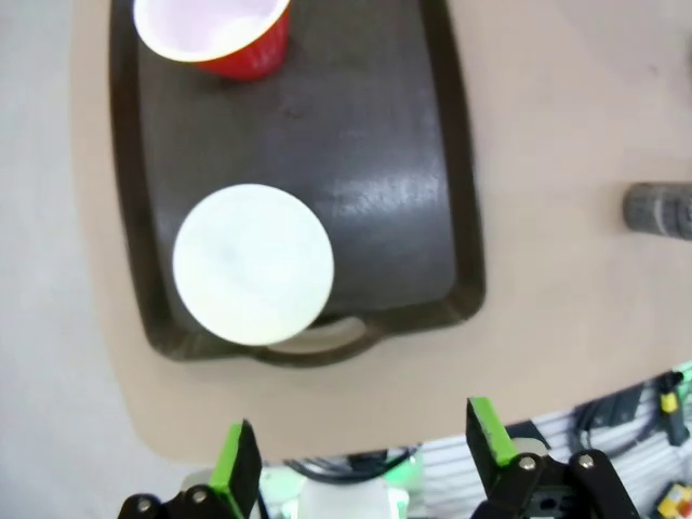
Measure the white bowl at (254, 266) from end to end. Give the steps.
Physical size ≈ 10.7 cm
Endpoints: (253, 184), (253, 345)
Size in pixels = 345 - 184 = 161 px
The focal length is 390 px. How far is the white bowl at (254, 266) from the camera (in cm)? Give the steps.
Depth = focal length · physical size / size in pixels = 390 · 10.7 / 161 = 25.9 cm
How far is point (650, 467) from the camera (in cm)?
52.6
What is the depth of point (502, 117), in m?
0.310
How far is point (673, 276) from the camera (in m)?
0.374
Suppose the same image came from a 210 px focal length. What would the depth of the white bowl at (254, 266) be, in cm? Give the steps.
Depth = focal length · physical size / size in pixels = 210 · 10.7 / 161 = 14.0 cm
